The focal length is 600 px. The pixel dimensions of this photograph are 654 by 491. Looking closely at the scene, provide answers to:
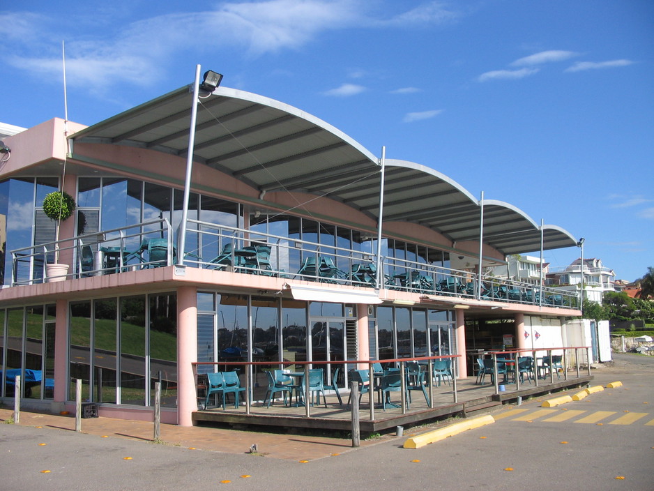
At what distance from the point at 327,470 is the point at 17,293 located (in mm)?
10254

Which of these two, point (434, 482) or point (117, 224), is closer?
point (434, 482)

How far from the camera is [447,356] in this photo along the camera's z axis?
12.5 metres

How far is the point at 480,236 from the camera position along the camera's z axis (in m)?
20.8

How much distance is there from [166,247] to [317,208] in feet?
25.3

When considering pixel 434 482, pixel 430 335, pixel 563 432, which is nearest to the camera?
pixel 434 482

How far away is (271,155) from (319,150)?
133cm

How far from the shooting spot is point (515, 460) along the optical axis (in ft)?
27.0

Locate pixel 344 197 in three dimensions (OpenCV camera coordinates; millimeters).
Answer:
(560, -1589, 19750)

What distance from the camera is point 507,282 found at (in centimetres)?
2305

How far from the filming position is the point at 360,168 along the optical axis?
16.3 metres

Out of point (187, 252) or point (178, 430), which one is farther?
point (187, 252)

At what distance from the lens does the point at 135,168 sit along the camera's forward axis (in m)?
15.0

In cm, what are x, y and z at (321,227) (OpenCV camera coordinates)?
(-17, -58, 1948)

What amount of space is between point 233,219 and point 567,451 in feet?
35.6

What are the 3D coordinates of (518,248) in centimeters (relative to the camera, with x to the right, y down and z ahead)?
(952, 16, 2997)

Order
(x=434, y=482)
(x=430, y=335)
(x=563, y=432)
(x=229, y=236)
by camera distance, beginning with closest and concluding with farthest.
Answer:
(x=434, y=482)
(x=563, y=432)
(x=229, y=236)
(x=430, y=335)

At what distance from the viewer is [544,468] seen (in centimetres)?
769

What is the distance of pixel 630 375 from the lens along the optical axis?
2598cm

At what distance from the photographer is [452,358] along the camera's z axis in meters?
13.3

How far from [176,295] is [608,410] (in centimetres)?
998

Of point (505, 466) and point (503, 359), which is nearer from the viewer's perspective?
point (505, 466)

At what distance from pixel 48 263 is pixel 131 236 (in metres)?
4.09
